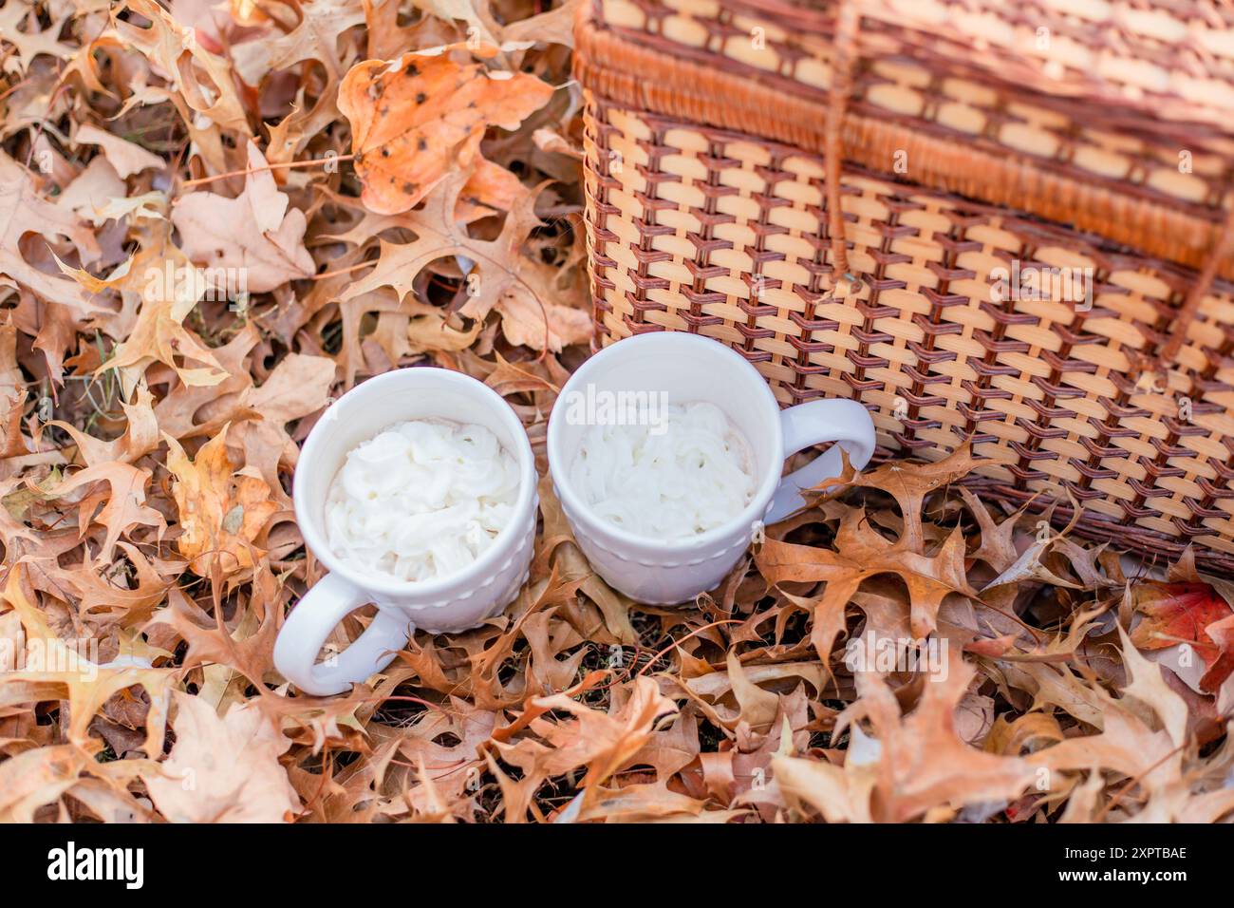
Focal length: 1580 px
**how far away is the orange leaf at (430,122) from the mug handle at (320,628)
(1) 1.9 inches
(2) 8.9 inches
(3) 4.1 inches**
2

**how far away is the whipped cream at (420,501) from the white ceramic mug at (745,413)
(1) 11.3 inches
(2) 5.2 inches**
2

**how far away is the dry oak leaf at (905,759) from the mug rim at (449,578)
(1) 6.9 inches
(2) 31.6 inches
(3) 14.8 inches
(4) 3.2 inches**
1

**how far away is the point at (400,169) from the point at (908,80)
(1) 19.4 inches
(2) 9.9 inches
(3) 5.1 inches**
2

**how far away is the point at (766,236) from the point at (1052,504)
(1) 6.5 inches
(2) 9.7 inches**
1

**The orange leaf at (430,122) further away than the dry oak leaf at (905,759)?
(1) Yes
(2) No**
1

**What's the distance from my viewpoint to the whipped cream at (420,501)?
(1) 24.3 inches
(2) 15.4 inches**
1

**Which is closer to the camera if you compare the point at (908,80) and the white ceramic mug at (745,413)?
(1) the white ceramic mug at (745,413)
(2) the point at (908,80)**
2

